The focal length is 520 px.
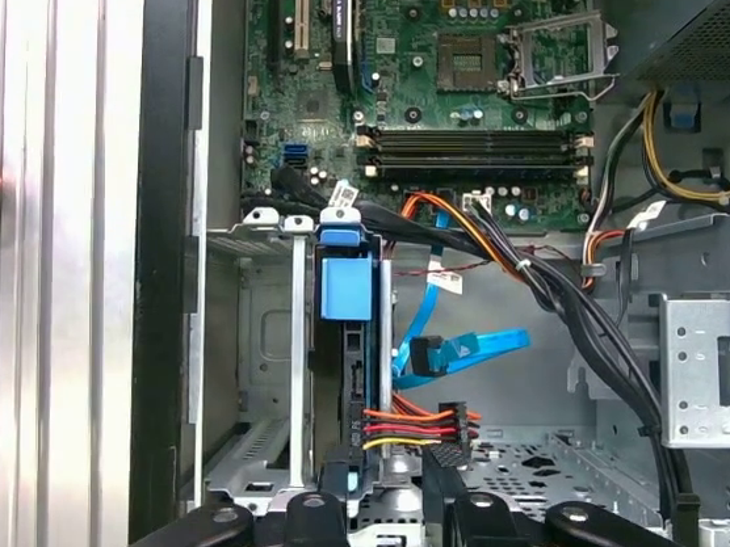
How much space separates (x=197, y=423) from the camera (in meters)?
0.210

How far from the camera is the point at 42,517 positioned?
377 millimetres

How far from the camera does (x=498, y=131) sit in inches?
14.14

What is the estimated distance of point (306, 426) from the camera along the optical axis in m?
0.225

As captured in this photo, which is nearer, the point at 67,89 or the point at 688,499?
the point at 688,499

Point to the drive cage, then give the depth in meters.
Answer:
(252,340), 0.374 meters

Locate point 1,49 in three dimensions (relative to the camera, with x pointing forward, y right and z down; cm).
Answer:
(39.2, -28.2, -17.4)

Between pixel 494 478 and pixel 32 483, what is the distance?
13.00 inches

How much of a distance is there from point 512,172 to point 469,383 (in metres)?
0.151

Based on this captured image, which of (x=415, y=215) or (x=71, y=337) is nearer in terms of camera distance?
(x=415, y=215)

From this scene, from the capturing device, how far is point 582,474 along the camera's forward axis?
0.987 ft

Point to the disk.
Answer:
(344, 295)

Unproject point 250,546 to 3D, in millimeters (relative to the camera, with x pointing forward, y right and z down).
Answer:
(103, -23, 54)

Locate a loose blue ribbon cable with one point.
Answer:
(462, 345)

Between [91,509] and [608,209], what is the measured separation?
429 millimetres

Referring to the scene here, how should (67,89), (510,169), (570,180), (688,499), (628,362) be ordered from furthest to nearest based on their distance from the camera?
(67,89), (570,180), (510,169), (628,362), (688,499)

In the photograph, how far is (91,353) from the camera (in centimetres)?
38.1

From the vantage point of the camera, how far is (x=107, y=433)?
379 millimetres

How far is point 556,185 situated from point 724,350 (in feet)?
0.577

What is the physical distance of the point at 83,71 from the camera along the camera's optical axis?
0.391 m
